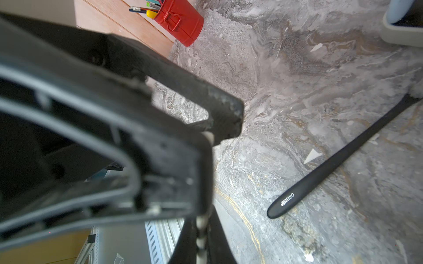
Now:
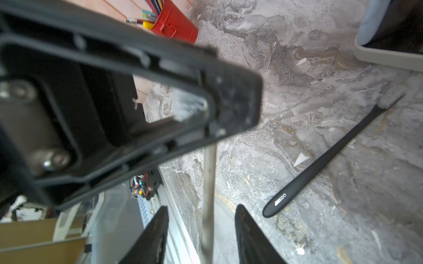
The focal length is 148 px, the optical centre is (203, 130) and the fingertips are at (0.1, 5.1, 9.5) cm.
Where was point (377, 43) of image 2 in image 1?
[410, 21]
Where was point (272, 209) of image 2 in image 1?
[278, 209]
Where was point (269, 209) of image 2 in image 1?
[274, 209]
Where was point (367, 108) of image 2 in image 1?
[395, 98]
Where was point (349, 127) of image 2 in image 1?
[372, 120]
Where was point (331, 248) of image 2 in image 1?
[345, 257]
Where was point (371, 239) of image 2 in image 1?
[395, 250]
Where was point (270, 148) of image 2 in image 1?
[278, 143]
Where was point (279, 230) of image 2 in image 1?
[284, 232]
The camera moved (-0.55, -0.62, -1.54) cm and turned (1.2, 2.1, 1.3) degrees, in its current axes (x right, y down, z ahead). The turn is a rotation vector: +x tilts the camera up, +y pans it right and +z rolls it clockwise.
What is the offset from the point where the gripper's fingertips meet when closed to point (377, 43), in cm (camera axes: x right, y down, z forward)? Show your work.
In image 1: (410, 21)
Lens distortion: small, but non-square pixels can throw off triangulation
Estimated depth ≈ 15.5 cm
Right of the camera ≈ 18.3 cm
Down from the camera ≈ -8.5 cm
From the fingertips = (right, down, depth) - fingertips = (18.3, -8.5, 15.5) - (0.1, 5.1, 9.5) = (18.2, -13.6, 6.0) cm
Would closing now pinch that exact spot? no
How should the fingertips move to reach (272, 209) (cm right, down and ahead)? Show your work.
In image 1: (278, 209)
Lens distortion: small
With the camera's turn undone = (278, 209) rotated by (-1.2, -2.1, -1.3) degrees = (274, 210)
Shift in x = 274 - 272 = 2 px, too small to triangulate
Estimated depth ≈ 18.8 cm
Right of the camera ≈ 8.9 cm
Down from the camera ≈ 9.4 cm
From the fingertips = (right, down, depth) - fingertips = (8.9, 9.4, 18.8) - (0.1, 5.1, 9.5) = (8.8, 4.3, 9.3) cm
Would closing now pinch that exact spot? no
